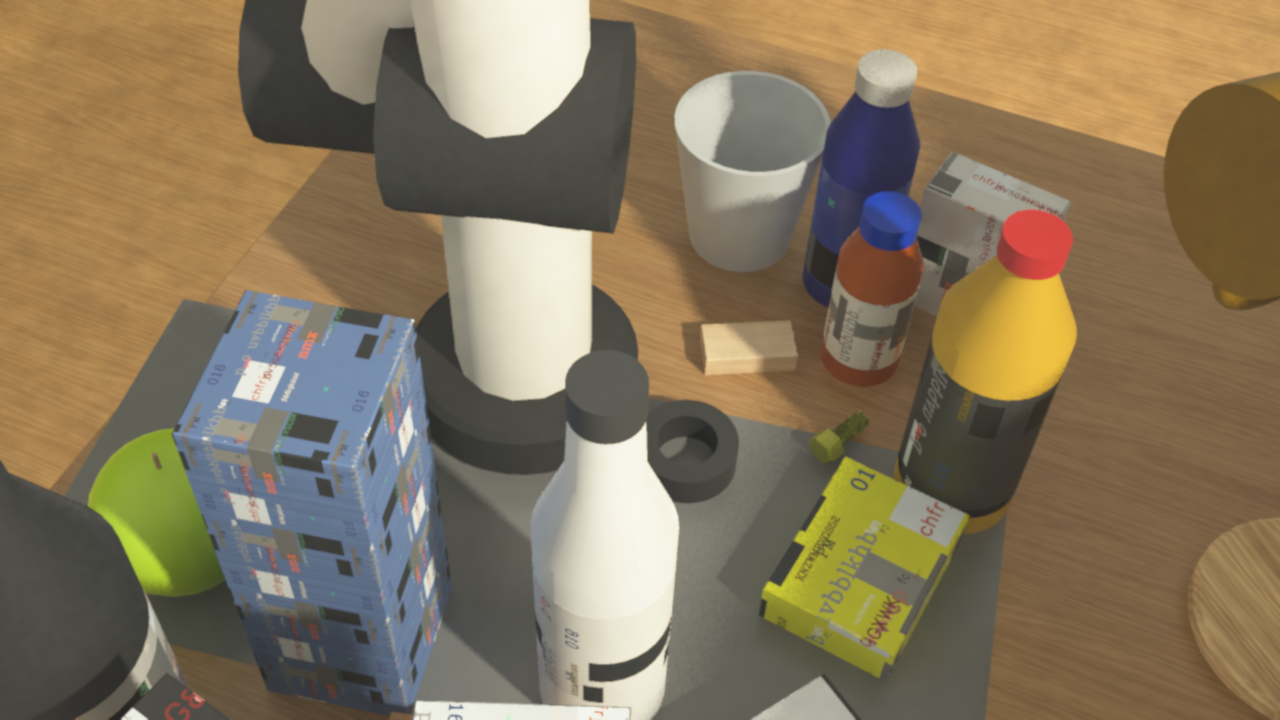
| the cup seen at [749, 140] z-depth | 87cm |
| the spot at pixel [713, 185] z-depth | 81cm |
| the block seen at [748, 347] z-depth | 81cm |
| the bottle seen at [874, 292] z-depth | 76cm |
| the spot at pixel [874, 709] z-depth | 69cm |
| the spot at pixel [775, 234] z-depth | 84cm |
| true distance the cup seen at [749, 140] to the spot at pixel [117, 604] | 49cm |
